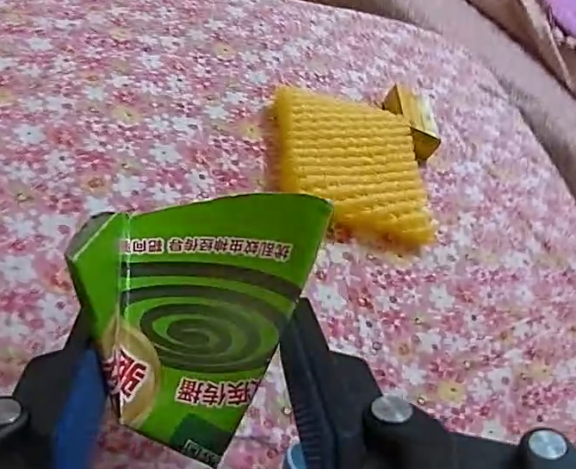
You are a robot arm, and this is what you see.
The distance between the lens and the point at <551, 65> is 79.0 cm.
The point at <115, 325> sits 10.0 cm from the camera.
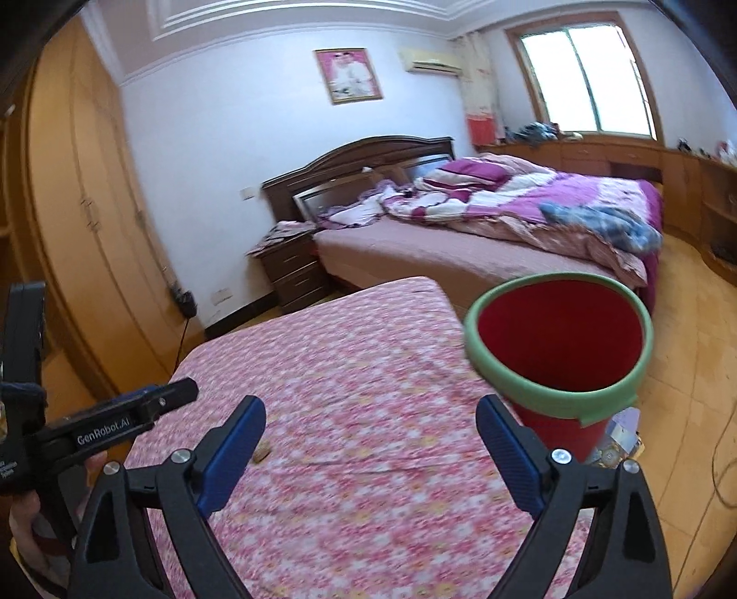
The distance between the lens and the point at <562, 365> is 40.5 cm.
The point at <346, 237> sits 163.5 cm from the camera.
